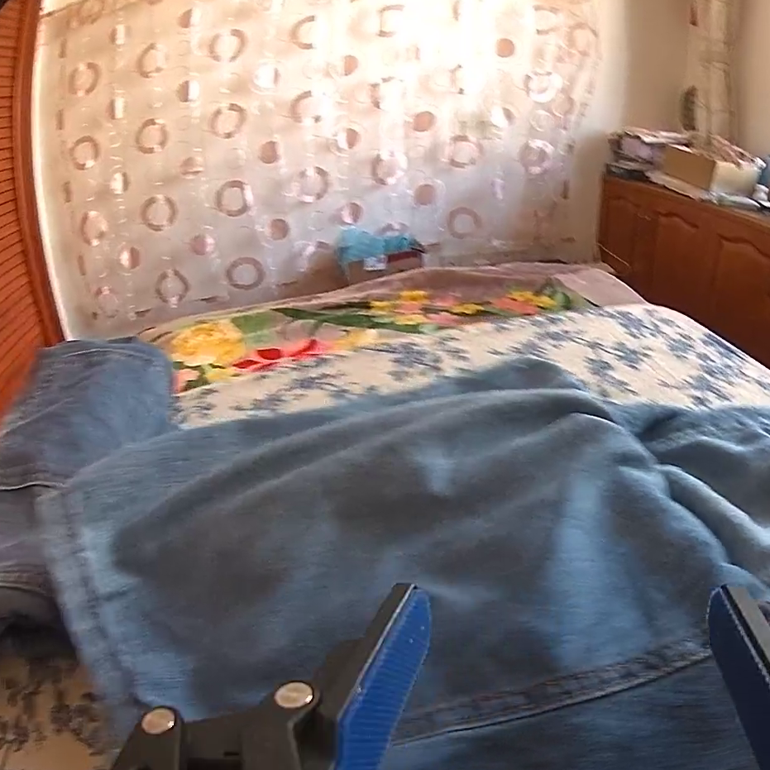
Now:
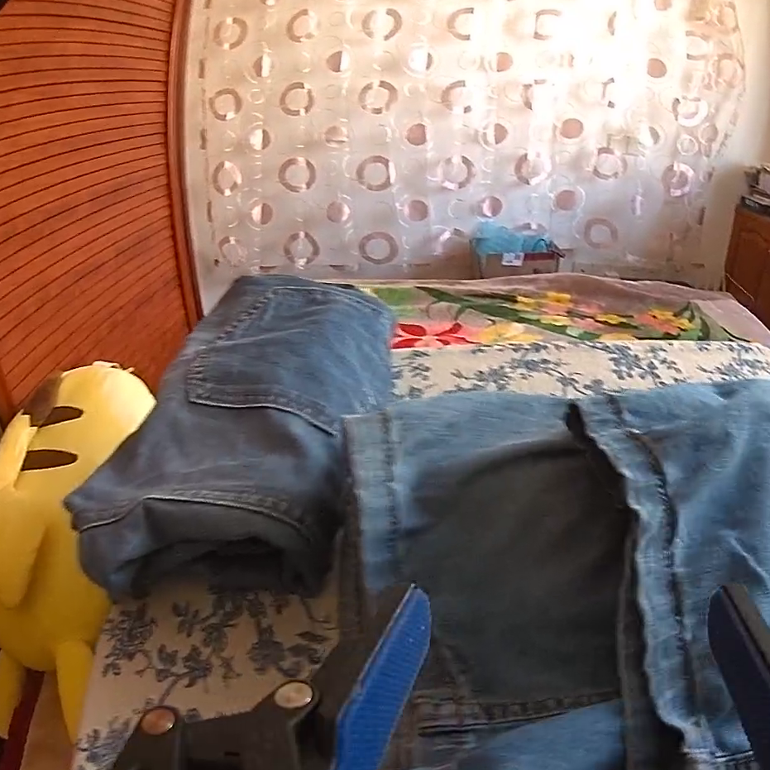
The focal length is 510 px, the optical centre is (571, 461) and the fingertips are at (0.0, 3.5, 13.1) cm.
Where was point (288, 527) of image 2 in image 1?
[42, 599]
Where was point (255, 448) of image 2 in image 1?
[29, 526]
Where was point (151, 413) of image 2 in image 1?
out of view
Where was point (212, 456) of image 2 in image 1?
[2, 539]
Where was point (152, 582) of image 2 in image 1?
out of view
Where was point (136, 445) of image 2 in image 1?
out of view
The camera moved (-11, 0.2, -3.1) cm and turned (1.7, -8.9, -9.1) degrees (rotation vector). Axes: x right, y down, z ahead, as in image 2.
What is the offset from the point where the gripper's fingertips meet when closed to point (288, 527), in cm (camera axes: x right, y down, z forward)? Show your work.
Match in image 1: (42, 599)
Lens distortion: too large to triangulate
Estimated depth: about 19.7 cm
Right of the camera: about -12.4 cm
Down from the camera: about 2.9 cm
Offset = (right, down, depth) - fingertips = (-12.4, 2.9, 19.7) - (0.0, 3.5, 13.1) = (-12.4, -0.6, 6.6) cm
Between the fingers? no
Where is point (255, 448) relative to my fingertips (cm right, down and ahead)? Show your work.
Match in image 1: (29, 526)
Lens distortion: too large to triangulate
Estimated depth: about 22.3 cm
Right of the camera: about -16.1 cm
Down from the camera: about -0.6 cm
Offset = (right, down, depth) - fingertips = (-16.1, -0.6, 22.3) - (0.0, 3.5, 13.1) = (-16.1, -4.1, 9.2) cm
Between the fingers? no
